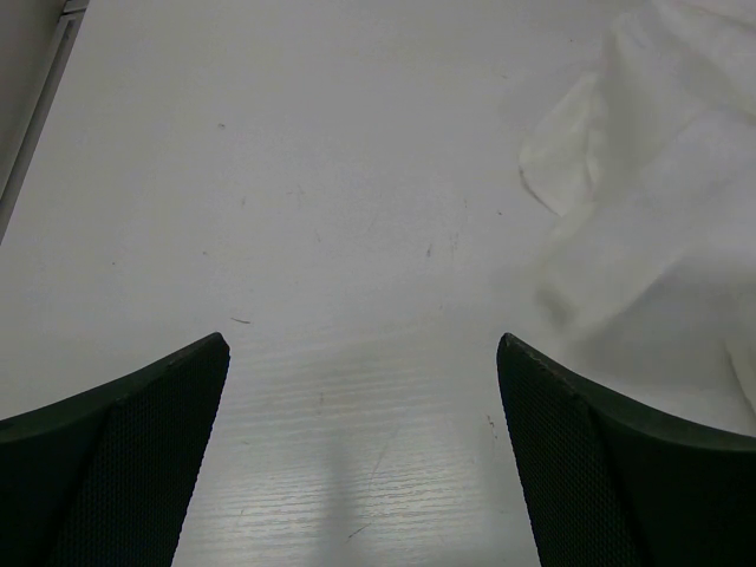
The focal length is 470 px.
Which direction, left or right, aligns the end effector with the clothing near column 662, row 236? Right.
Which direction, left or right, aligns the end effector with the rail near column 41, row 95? Left.
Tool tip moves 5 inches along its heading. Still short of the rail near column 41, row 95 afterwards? Yes.
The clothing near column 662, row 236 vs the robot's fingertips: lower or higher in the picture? Higher.
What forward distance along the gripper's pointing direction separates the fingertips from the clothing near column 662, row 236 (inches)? 3.9 inches.
